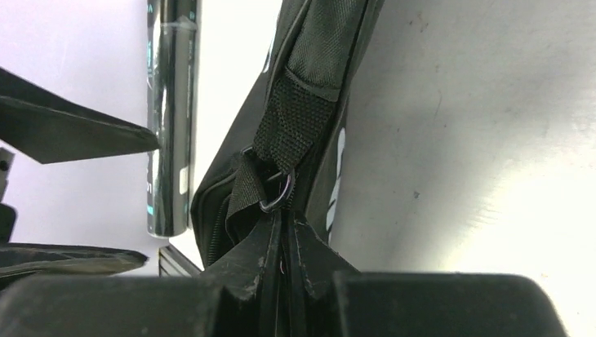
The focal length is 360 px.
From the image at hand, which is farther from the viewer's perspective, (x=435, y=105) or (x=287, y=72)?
(x=435, y=105)

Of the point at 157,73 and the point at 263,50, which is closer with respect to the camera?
the point at 263,50

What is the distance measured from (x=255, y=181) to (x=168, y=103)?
0.441 metres

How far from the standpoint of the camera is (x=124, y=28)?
0.611 meters

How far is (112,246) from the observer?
0.668 metres

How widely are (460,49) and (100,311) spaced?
254mm

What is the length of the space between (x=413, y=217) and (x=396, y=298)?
0.252m

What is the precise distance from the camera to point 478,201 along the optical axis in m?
0.233

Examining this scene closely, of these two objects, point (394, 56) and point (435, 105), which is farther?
point (394, 56)

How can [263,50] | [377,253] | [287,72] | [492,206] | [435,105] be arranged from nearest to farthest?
[287,72] < [492,206] < [435,105] < [377,253] < [263,50]

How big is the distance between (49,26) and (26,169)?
227 mm

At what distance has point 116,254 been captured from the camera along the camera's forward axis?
155mm

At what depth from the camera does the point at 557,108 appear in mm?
196

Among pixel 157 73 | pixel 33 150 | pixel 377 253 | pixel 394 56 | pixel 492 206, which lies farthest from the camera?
pixel 157 73

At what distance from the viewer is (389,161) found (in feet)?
0.928

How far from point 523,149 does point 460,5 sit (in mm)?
101

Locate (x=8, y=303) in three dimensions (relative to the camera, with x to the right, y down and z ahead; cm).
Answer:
(-2.6, 1.2, 3.1)

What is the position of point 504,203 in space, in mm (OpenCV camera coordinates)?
(128, 22, 220)

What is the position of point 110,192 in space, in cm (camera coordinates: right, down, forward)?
(-34.6, 4.4, 64.3)

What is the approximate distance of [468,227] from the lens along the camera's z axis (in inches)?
9.37

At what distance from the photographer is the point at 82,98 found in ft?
1.939

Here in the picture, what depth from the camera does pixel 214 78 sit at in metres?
0.493

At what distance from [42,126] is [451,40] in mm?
244
